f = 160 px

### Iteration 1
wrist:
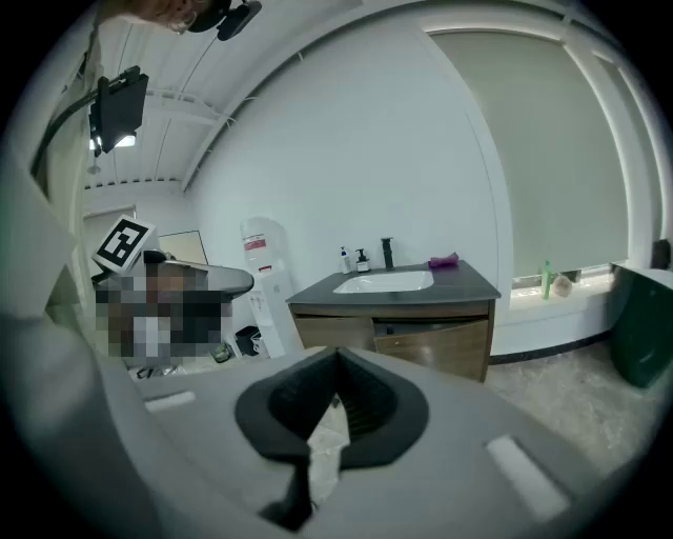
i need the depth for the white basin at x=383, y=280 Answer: ~79.7 cm
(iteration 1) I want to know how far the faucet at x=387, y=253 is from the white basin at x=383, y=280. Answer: ~14.8 cm

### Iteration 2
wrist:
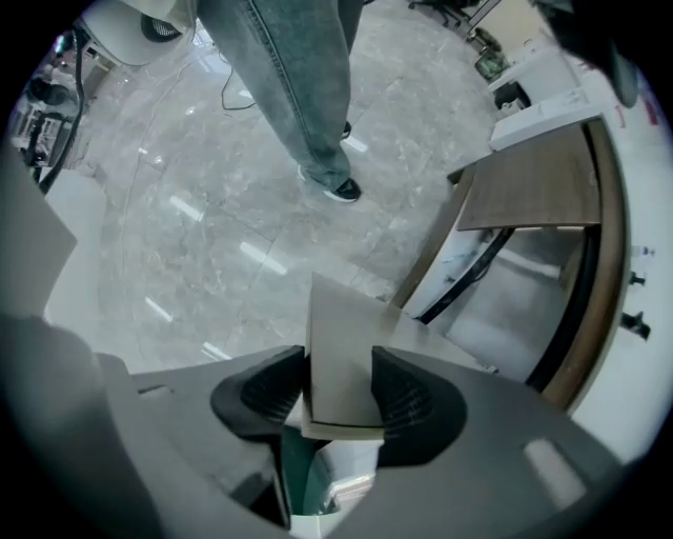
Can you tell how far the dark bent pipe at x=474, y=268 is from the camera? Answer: ~43.0 cm
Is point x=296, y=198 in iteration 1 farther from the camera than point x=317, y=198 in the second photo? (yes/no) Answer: Yes
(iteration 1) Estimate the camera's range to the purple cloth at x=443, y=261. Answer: ~67.4 cm
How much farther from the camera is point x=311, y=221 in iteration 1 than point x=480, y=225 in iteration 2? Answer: 67.3 cm
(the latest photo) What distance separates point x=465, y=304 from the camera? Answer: ~69.1 cm
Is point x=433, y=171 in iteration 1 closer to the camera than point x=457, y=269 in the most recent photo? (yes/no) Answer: No
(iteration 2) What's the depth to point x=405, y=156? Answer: ~65.2 cm
